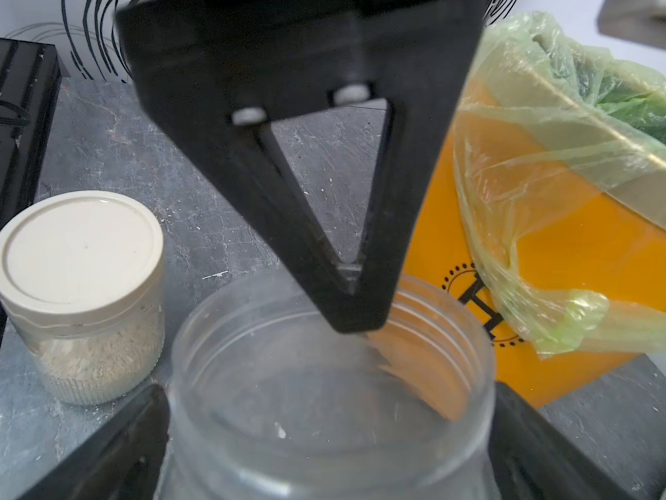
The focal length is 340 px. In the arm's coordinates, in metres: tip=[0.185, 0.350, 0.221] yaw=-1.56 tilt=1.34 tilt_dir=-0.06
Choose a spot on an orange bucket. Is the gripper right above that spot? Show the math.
Orange bucket: pixel (592, 280)
Going straight down, the gripper lands at: (329, 398)
Error right in the image ≈ 0.156 m
Error up in the image ≈ 0.081 m
Image right, in the arm's axes = (cos(yaw), sin(yaw)) = (cos(-1.56), sin(-1.56)) = (0.011, -1.000)
Image up, in the arm's axes = (-sin(yaw), cos(yaw)) = (1.000, 0.011)
Move = error right × image right + error up × image up = 0.156 × (0.011, -1.000) + 0.081 × (1.000, 0.011) = (0.083, -0.155) m
Goal = tip + move = (0.185, 0.350) + (0.083, -0.155) = (0.268, 0.195) m
Distance to move = √(0.083² + (-0.155)²) = 0.176 m
Lined up (within 0.02 m)? 0.176 ≥ 0.02, so no
